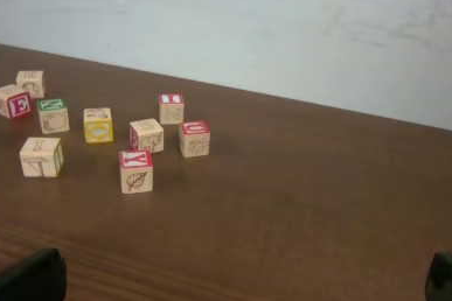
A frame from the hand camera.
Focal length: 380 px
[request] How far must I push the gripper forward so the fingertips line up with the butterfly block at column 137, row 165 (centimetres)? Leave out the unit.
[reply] 24.9
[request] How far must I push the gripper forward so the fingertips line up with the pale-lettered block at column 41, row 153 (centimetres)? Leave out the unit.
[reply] 25.0
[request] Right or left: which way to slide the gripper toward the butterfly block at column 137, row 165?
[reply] left
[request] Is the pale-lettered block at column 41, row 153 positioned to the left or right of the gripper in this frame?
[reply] left
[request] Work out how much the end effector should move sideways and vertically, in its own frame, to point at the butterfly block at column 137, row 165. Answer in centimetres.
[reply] 10.6 left and 11.3 down
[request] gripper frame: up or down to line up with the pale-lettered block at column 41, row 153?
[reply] down
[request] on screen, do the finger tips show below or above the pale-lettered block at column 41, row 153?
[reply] below
